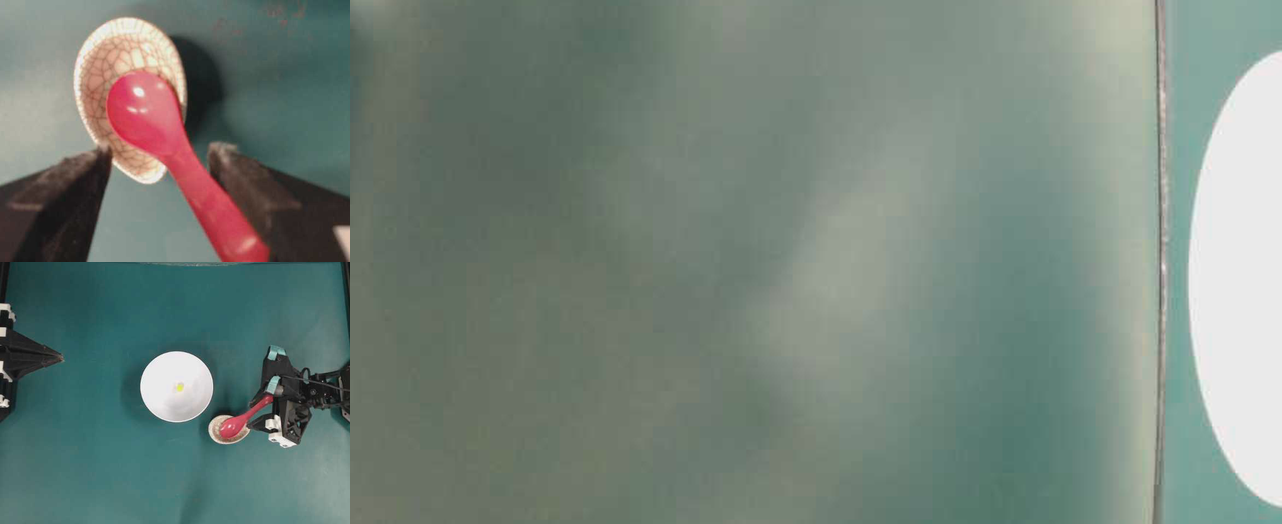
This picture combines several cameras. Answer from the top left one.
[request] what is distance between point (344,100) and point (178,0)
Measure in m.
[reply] About 0.110m apart.
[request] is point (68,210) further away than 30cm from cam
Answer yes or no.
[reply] no
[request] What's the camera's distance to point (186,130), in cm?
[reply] Looks like 24.1cm.
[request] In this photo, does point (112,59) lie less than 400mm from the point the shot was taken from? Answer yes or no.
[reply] yes
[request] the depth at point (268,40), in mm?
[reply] It's roughly 231mm from the lens.
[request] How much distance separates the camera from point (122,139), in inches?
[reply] Roughly 9.3in from the viewpoint.
